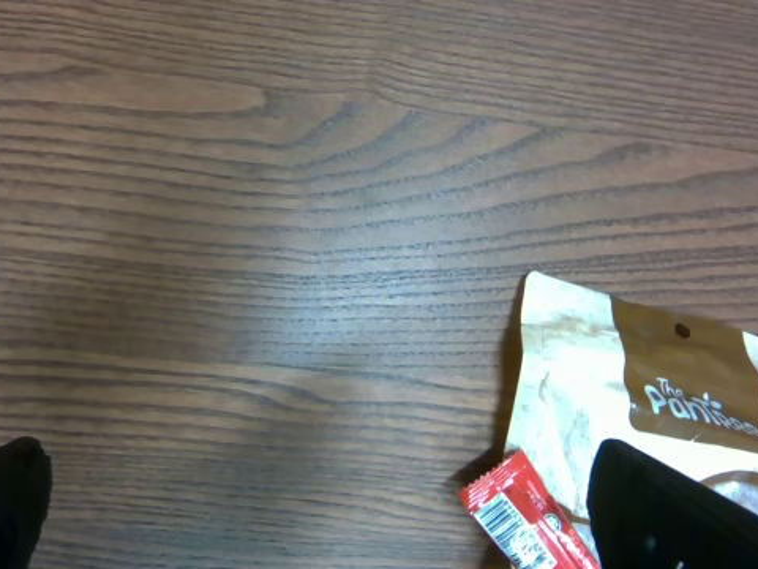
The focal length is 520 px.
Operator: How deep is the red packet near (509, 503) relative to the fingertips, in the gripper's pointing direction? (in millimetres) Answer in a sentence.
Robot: Along the tool axis, the red packet near (509, 503) sits beyond the tool tip by 80 millimetres.
